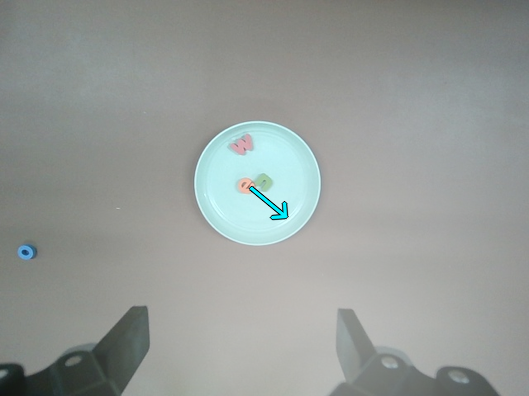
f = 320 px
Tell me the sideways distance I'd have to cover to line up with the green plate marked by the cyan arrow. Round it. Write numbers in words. Right by five centimetres
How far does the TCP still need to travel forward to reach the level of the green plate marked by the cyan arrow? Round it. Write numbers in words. Thirty-seven centimetres
